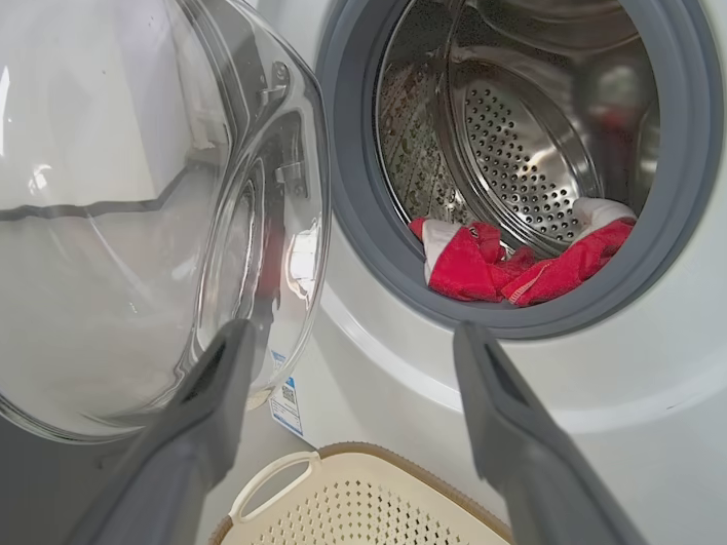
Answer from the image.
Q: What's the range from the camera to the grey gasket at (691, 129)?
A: About 30.4 centimeters.
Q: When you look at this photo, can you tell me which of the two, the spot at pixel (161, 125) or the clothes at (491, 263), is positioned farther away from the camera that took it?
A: The clothes at (491, 263).
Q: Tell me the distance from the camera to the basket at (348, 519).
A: About 59.3 centimeters.
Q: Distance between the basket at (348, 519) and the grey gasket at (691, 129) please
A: About 52.4 centimeters.
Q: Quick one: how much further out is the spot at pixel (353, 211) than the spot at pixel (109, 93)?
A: About 27.5 centimeters.
